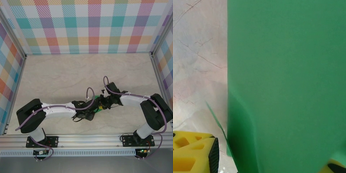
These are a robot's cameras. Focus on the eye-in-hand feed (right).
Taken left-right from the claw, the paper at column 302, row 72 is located 3 cm right.
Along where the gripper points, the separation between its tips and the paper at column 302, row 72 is 1 cm.
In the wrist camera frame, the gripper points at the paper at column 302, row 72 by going up.
